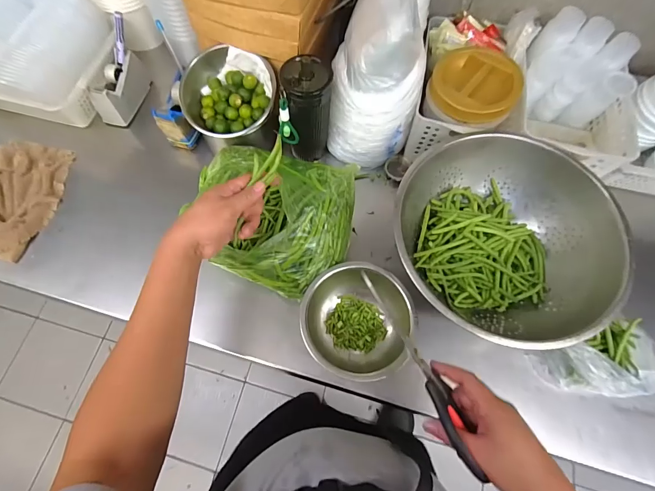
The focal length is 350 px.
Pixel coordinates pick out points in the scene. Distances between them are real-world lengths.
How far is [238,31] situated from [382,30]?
11.34 inches

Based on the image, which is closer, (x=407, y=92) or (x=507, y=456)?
(x=507, y=456)

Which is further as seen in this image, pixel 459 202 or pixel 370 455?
pixel 459 202

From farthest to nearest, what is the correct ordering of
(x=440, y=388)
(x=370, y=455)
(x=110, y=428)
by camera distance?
(x=440, y=388) → (x=370, y=455) → (x=110, y=428)

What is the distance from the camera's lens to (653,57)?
67.8cm

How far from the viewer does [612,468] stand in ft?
1.807

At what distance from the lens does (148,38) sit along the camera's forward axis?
819mm

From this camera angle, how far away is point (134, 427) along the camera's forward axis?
0.333 m

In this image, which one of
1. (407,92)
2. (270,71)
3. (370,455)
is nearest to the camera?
(370,455)

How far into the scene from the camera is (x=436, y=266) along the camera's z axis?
1.946ft

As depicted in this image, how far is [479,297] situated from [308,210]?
1.013ft

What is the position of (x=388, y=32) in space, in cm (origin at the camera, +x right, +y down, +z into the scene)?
(7.4, -26.0, 42.2)

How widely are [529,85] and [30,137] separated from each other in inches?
42.11

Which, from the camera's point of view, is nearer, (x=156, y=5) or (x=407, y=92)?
(x=407, y=92)

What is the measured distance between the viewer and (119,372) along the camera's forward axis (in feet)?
1.136

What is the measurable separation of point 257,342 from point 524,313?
18.98 inches

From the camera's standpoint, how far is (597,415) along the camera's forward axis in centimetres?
57.1

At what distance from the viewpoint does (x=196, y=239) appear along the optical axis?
419mm

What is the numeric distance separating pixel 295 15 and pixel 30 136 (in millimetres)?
689

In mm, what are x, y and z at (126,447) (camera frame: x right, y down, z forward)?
(-187, 188, 324)

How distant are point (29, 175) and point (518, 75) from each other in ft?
3.023

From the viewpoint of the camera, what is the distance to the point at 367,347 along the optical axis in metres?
0.575

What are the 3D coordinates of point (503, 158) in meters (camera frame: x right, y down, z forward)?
(0.300, -0.151, 0.615)
